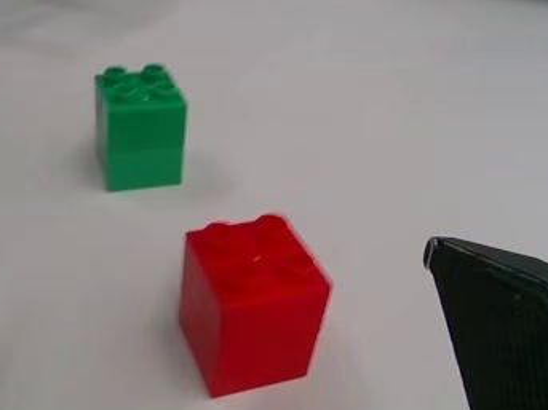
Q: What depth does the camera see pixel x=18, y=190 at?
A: 23.9 cm
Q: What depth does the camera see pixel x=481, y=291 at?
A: 9.1 cm
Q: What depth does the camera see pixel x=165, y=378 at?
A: 17.9 cm
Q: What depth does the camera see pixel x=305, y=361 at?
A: 18.3 cm
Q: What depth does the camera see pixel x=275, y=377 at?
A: 18.2 cm
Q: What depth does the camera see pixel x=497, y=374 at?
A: 8.6 cm
